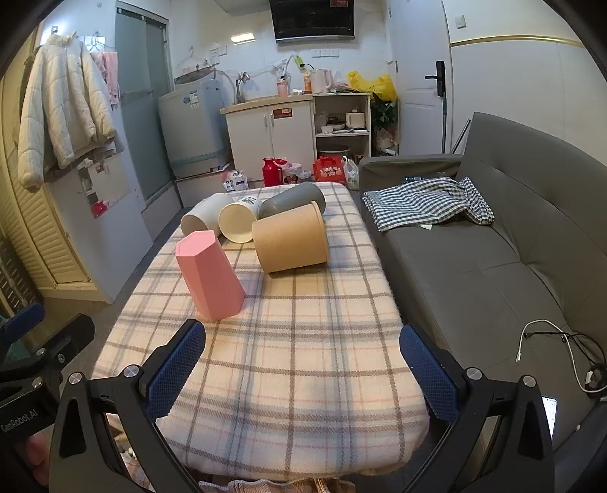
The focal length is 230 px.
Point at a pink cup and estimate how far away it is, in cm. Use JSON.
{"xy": [213, 284], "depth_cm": 24.1}
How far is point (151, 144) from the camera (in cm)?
144.1
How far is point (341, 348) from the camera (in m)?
0.22
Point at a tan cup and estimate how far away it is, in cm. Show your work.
Pixel: (291, 238)
Edges: (255, 249), (324, 230)
Apparent size = sqrt((324 - 255)^2 + (249 - 230)^2) = 72 px
Actual size ≈ 8.8 cm
Distance = focal length * actual size / apparent size = 230 * 8.8 / 72 = 28.1 cm
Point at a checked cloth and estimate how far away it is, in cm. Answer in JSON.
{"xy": [433, 201], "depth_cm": 79.5}
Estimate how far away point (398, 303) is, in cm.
67.1
